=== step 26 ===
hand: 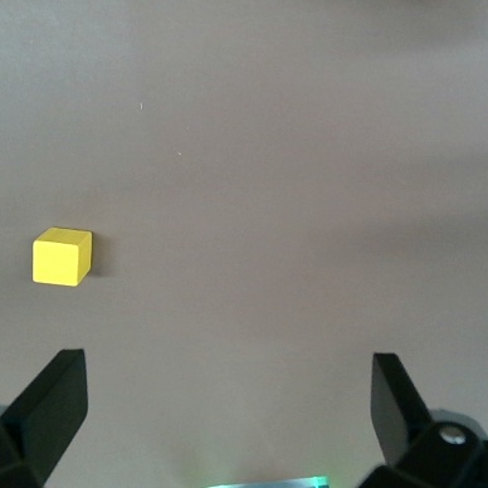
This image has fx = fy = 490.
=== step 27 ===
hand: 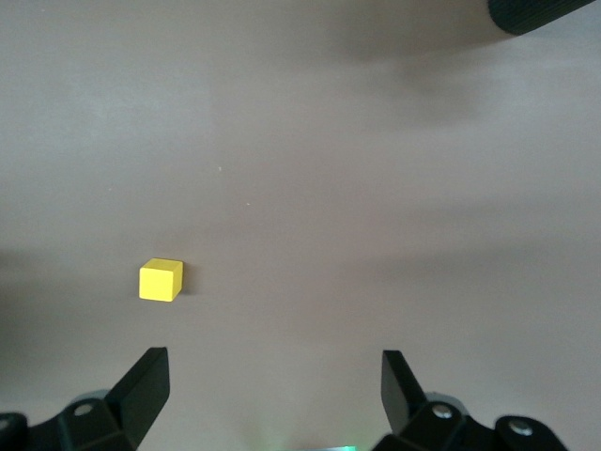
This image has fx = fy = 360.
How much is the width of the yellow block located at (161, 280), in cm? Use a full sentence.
The physical width of the yellow block located at (161, 280) comes out to 6.4 centimeters.
